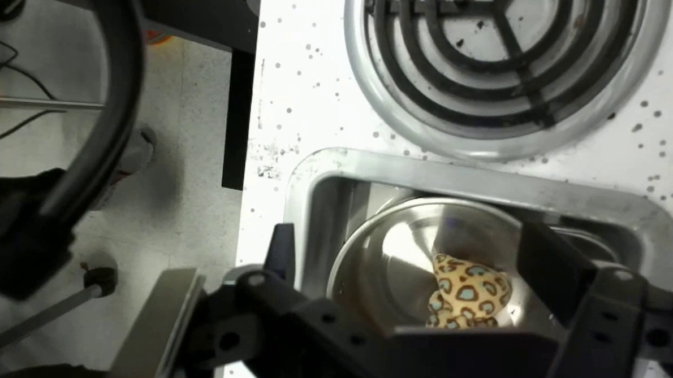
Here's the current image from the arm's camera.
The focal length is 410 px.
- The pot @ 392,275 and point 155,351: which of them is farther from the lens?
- The pot @ 392,275
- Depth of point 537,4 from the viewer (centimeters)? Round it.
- Around 18 centimeters
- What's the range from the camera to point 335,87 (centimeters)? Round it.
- Around 20 centimeters
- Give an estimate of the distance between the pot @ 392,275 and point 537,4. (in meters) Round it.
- Around 0.15 meters
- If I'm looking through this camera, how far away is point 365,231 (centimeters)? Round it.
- Around 21 centimeters
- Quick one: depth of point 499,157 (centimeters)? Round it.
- Around 18 centimeters
